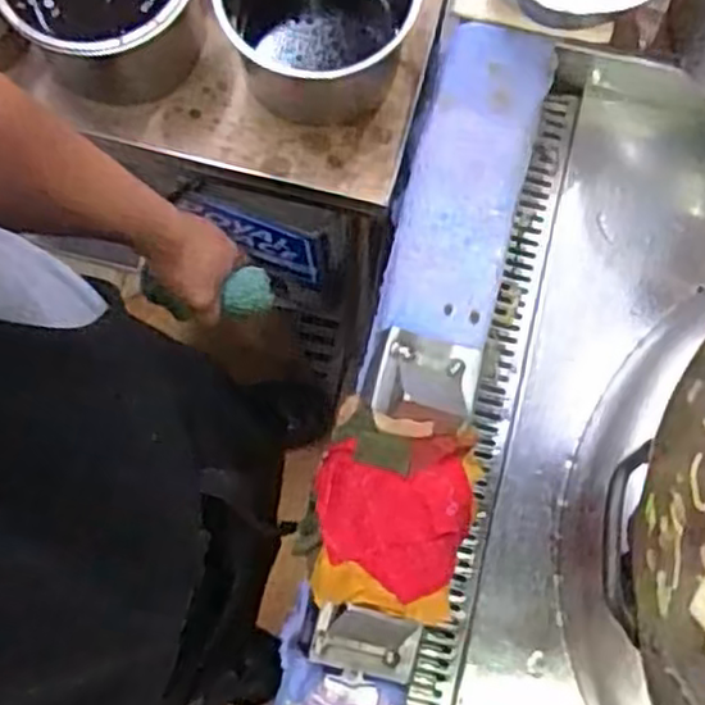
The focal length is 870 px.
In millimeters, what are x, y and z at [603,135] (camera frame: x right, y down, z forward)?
(229, -198, 786)

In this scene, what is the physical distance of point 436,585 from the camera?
24.83 inches

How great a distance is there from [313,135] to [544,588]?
42.8 centimetres

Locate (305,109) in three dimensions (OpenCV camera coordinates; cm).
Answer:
(-4.1, -21.2, 75.3)

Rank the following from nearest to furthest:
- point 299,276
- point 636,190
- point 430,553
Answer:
point 430,553 < point 636,190 < point 299,276

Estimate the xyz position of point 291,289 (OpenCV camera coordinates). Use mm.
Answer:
(-84, -88, 1201)

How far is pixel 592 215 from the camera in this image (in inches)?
30.07

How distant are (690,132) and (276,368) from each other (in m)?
0.827

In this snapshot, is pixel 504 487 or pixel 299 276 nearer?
pixel 504 487

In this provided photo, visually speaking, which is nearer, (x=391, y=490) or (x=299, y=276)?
(x=391, y=490)

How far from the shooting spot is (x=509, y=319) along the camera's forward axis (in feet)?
2.468

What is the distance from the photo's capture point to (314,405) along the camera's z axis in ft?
4.745

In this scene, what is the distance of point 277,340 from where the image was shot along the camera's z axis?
1.415 meters

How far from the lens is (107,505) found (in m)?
0.346

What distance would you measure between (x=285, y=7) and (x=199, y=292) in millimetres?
283

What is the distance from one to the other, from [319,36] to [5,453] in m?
0.567

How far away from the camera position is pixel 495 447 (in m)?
0.732

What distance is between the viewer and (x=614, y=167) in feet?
2.558

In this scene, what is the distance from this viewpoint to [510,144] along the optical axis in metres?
0.707

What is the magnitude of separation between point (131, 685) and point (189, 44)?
0.567 meters

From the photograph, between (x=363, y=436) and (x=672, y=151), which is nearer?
(x=363, y=436)

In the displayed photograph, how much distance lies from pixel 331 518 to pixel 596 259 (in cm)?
32.9

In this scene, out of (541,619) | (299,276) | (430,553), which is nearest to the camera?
(430,553)
